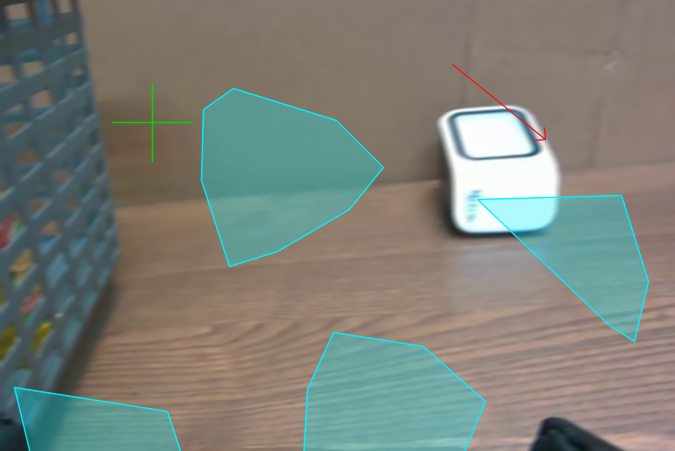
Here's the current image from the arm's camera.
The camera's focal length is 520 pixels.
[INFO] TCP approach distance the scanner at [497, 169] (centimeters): 37.5
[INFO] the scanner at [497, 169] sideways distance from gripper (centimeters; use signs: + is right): +20.0
